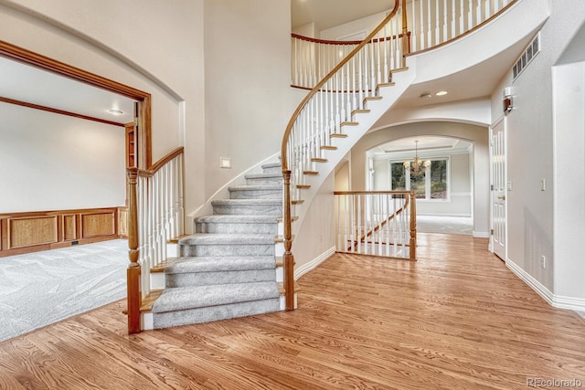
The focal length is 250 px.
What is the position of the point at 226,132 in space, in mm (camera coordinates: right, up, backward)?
(-975, 915, -3678)

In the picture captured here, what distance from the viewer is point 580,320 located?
6.62ft

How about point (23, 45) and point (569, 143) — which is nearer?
point (23, 45)

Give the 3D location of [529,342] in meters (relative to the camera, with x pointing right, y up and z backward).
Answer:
(1.65, -1.03, -1.74)

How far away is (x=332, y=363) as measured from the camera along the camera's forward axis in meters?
1.57

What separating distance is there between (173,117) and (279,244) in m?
1.96

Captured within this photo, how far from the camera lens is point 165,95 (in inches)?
113

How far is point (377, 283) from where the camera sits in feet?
9.62

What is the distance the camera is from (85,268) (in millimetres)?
3613

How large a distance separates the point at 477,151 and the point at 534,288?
407cm

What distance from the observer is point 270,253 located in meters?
2.58

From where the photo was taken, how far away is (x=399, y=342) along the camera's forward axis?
5.82 feet

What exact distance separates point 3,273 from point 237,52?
4.49m

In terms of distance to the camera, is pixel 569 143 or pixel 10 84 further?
pixel 10 84

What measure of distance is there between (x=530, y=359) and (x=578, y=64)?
2.49 metres

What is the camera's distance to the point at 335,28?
254 inches

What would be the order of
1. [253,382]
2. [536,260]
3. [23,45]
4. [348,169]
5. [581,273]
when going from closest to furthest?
1. [253,382]
2. [23,45]
3. [581,273]
4. [536,260]
5. [348,169]

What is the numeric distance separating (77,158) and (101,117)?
102cm

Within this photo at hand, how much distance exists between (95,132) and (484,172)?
8823mm

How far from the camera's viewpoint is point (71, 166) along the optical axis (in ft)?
17.0

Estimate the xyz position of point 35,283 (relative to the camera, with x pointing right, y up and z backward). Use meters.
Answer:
(-3.08, -1.06, -2.99)

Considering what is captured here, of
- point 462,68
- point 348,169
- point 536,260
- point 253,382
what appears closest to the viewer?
point 253,382

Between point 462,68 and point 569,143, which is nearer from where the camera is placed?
point 569,143
